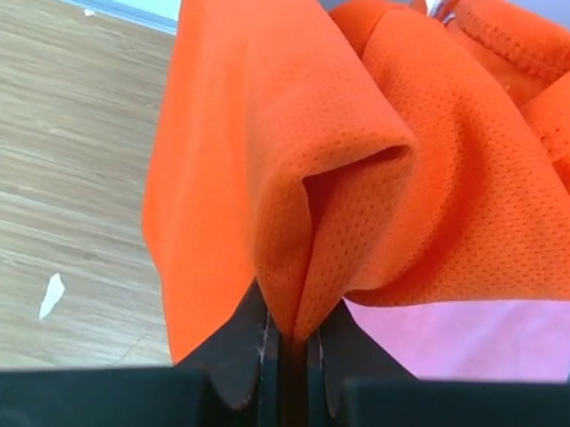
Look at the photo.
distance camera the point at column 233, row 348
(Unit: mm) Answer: 94
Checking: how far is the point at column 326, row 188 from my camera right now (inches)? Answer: 4.0
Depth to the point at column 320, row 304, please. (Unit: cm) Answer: 10.1
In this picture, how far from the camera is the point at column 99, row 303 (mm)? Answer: 367
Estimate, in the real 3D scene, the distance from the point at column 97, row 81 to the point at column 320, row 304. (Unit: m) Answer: 0.327
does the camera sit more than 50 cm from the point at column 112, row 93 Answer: Nope.
